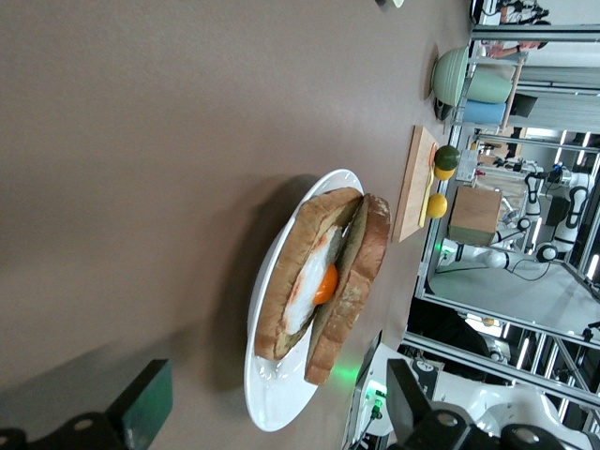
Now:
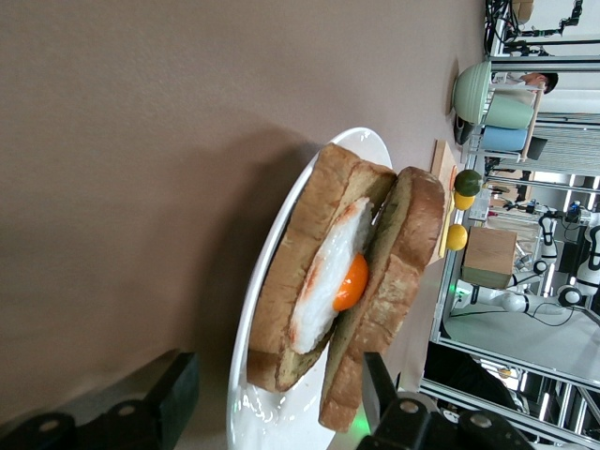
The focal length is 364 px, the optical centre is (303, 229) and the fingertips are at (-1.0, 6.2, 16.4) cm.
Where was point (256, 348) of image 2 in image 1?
[260, 333]
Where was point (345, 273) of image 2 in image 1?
[320, 280]
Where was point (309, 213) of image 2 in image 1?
[293, 248]
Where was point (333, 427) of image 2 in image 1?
[314, 382]
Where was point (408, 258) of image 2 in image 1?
[362, 272]
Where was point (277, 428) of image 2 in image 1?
[276, 383]
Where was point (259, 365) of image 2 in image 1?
[262, 344]
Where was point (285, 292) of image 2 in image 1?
[278, 298]
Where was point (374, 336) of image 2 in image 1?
[340, 323]
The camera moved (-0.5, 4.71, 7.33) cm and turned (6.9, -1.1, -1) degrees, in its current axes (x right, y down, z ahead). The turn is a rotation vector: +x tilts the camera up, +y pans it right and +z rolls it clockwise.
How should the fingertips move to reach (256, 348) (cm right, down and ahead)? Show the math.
Same point in image 1: (260, 333)
Lens distortion: small
Without the rotation = (260, 333) rotated by (-6.9, 1.1, 1) degrees = (263, 381)
Shift in y = 381 − 348 = 33 px
Pixels from centre = 381 − 229 = 152 px
Depth = (focal length × move down − pixels from centre × move ahead) ÷ shift = (364 × 4.71 − 152 × 7.33) ÷ 33 = (1714.44 − 1114.16) ÷ 33 = 600.28 ÷ 33 = 18.2 cm
Right of the camera = (x − centre x) × depth ÷ focal length = (256 − 303) × 18.2 ÷ 364 = -2.4 cm
Down from the camera = (y − centre y) × depth ÷ focal length = (348 − 229) × 18.2 ÷ 364 = 5.9 cm
From the fingertips = (right, down, depth) − fingertips = (-2.4, 5.9, 18.2) − (-1.0, 6.2, 16.4) = (-1.4, -0.3, 1.8) cm
Between the fingers? no
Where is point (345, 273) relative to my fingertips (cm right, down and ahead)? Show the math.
Same point in image 1: (320, 280)
Lens distortion: small
Without the rotation = (320, 280) rotated by (-6.9, 1.1, 1) degrees = (326, 326)
Shift in y = 326 − 273 = 53 px
Pixels from centre = 326 − 229 = 97 px
Depth = (focal length × move down − pixels from centre × move ahead) ÷ shift = (364 × 4.71 − 97 × 7.33) ÷ 53 = (1714.44 − 711.01) ÷ 53 = 1003.43 ÷ 53 = 18.9 cm
Right of the camera = (x − centre x) × depth ÷ focal length = (345 − 303) × 18.9 ÷ 364 = 2.2 cm
Down from the camera = (y − centre y) × depth ÷ focal length = (273 − 229) × 18.9 ÷ 364 = 2.3 cm
From the fingertips = (right, down, depth) − fingertips = (2.2, 2.3, 18.9) − (-1.0, 6.2, 16.4) = (3.2, -3.9, 2.5) cm
Between the fingers? no
